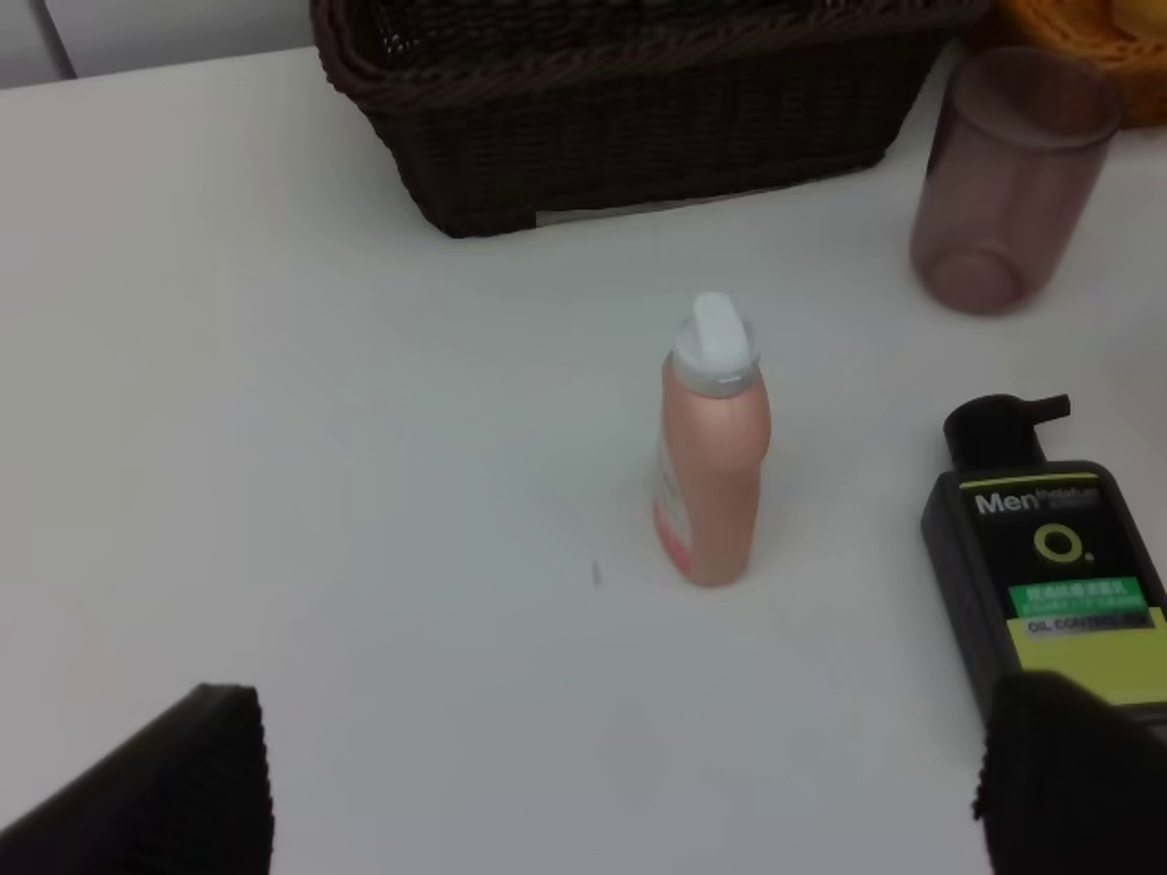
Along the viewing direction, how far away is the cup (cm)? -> 43.3 centimetres or so.
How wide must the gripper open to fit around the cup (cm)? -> It measures about 6.3 centimetres.
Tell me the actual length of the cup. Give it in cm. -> It comes to about 10.9 centimetres.
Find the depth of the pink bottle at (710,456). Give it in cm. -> About 35.7 centimetres from the camera.
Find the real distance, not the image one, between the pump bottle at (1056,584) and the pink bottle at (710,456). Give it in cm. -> That's roughly 12.5 centimetres.
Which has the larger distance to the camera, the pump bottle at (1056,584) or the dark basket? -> The dark basket sits farther back.
